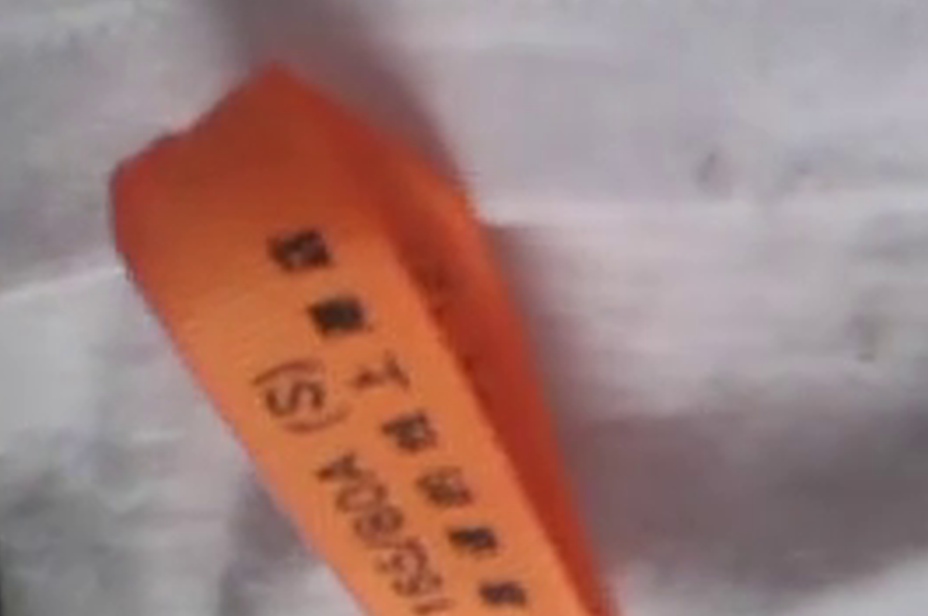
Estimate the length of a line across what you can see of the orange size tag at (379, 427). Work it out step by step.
Physical size ≈ 1.8 cm
Opposite edges: (272, 496), (531, 330)
Size in the image = √((531 - 272)² + (496 - 330)²) = 308 px
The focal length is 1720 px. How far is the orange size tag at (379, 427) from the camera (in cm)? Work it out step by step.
Depth = focal length · physical size / size in the image = 1720 · 1.8 / 308 = 10.1 cm
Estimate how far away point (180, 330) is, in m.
0.095
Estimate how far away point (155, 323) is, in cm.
10.5
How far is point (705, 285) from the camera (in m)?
0.106
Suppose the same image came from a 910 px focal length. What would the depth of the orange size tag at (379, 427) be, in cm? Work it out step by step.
Depth = focal length · physical size / size in the image = 910 · 1.8 / 308 = 5.3 cm
